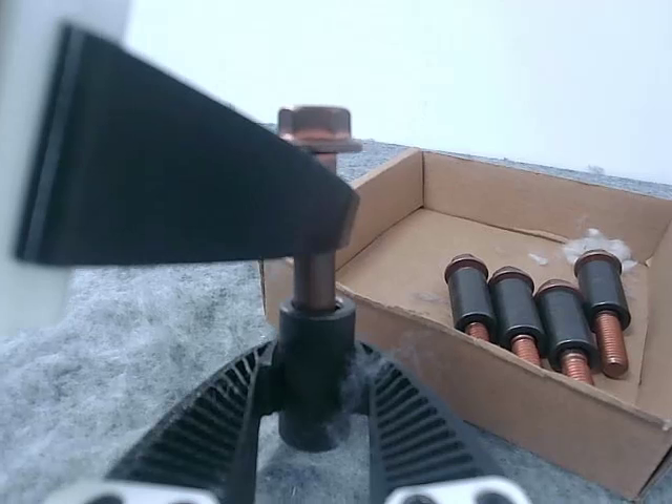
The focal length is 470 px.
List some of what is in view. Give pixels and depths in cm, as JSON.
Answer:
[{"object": "black sleeve", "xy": [311, 382], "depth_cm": 11.4}]

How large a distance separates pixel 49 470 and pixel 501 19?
36.6cm

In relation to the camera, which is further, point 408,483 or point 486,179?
point 486,179

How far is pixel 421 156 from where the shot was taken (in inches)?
12.10

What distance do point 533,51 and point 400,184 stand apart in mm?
149

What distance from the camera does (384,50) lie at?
0.384 metres

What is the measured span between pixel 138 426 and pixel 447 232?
203 mm

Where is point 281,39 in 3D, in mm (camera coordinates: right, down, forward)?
(-56, -187, 417)

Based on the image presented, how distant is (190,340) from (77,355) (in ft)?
0.149

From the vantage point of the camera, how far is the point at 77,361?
0.195m

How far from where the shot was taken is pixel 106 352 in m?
0.199

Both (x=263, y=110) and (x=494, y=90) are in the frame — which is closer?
(x=494, y=90)

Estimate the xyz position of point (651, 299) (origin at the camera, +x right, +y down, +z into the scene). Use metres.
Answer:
(0.149, 0.023, 0.231)

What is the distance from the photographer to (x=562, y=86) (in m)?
0.343

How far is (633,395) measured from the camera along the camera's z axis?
0.184 meters

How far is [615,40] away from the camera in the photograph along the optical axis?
31.7cm

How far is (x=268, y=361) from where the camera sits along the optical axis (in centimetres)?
11.5

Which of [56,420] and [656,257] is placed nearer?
[56,420]
